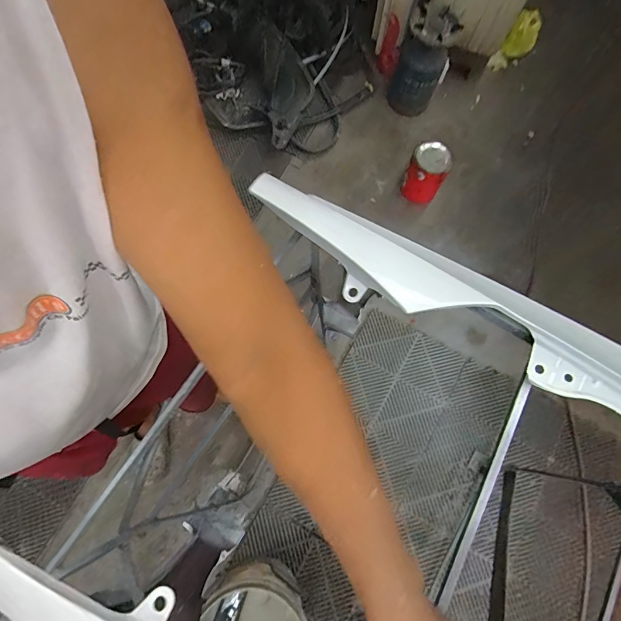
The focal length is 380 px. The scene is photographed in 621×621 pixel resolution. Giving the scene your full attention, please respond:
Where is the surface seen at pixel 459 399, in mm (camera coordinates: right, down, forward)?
(540, 323, 1374)

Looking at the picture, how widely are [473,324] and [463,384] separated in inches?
9.22

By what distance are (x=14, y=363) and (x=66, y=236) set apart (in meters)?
0.133

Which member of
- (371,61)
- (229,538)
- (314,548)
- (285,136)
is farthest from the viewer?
(371,61)

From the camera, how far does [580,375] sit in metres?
0.432

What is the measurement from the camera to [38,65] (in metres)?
0.145

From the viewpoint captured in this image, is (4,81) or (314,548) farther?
(314,548)

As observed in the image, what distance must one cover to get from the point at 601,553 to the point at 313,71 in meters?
2.099

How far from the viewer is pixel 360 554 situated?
0.283m

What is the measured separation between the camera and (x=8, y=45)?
0.456 feet

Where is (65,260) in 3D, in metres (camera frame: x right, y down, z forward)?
(-0.143, -0.029, 0.221)

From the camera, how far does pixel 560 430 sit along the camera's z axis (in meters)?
1.322

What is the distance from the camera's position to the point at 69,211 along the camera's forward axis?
0.196m

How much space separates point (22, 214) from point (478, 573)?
1.503m

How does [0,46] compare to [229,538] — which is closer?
[0,46]

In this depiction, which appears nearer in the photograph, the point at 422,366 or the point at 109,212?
the point at 109,212

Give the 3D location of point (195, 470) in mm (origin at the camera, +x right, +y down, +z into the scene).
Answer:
(-406, 563, 1334)

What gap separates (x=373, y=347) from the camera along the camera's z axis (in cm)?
142.0

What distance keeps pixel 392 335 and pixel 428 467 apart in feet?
1.561

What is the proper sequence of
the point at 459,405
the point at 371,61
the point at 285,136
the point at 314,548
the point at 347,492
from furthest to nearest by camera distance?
the point at 371,61 → the point at 285,136 → the point at 459,405 → the point at 314,548 → the point at 347,492

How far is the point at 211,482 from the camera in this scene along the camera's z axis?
4.261ft

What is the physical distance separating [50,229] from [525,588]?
1.625 m

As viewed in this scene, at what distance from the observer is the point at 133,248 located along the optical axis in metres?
0.215
